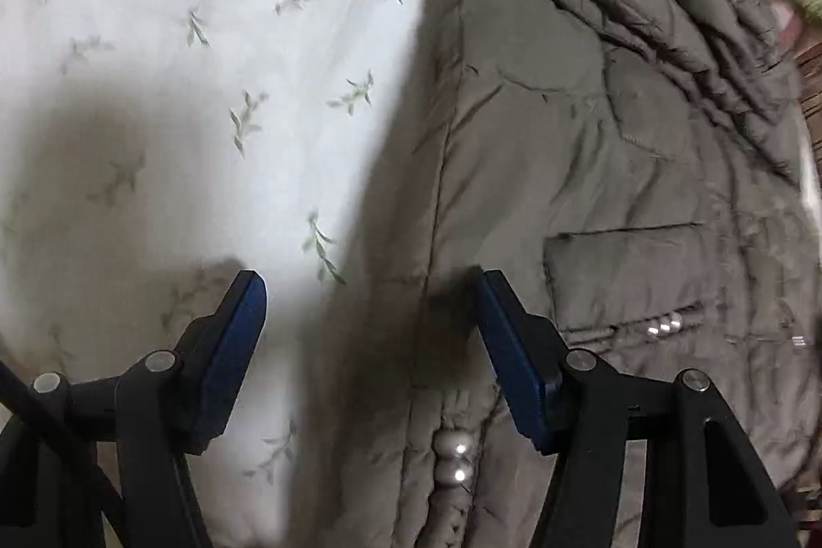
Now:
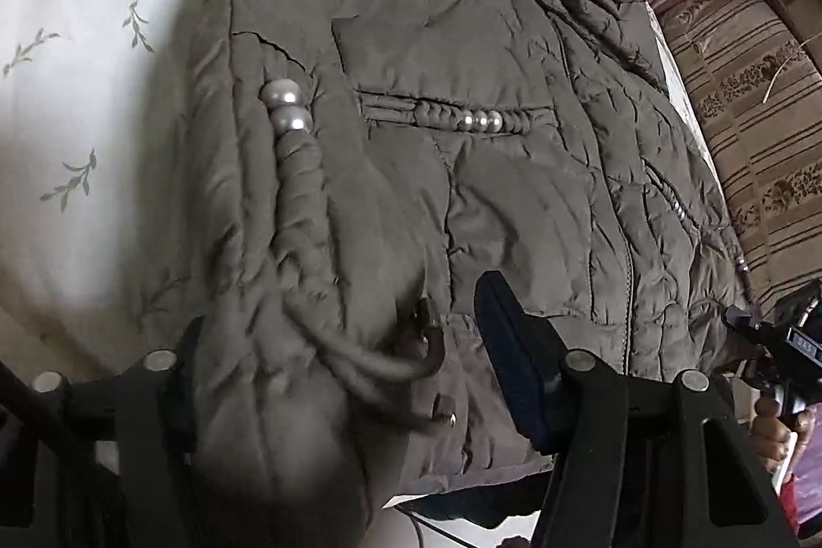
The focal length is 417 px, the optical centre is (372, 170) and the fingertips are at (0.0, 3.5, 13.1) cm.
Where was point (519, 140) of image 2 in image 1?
[690, 334]
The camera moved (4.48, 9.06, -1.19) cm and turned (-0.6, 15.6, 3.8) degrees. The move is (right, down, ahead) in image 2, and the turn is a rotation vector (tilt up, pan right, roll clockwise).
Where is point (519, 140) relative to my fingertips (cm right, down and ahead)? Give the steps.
Same point in image 1: (690, 334)
Lens distortion: too large to triangulate
Depth by eye ≈ 20.8 cm
Right of the camera ≈ 7.7 cm
Down from the camera ≈ -1.6 cm
From the fingertips = (right, down, depth) - fingertips = (7.7, -1.6, 20.8) - (0.0, 3.5, 13.1) = (7.7, -5.1, 7.7) cm
If I closed now, would that point be between the fingertips? no
